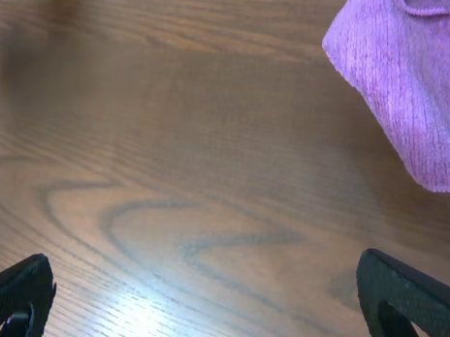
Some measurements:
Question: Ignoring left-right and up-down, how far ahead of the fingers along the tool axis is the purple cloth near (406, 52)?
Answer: 19.0 centimeters

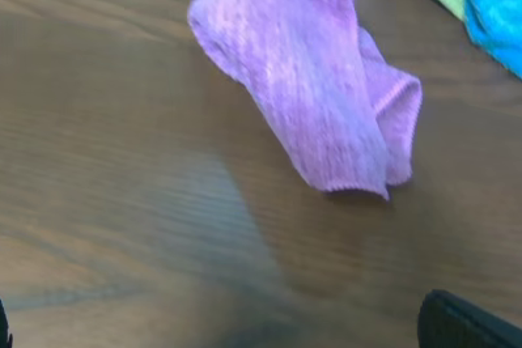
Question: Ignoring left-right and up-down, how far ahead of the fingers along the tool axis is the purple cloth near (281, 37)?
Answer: 17.5 centimeters

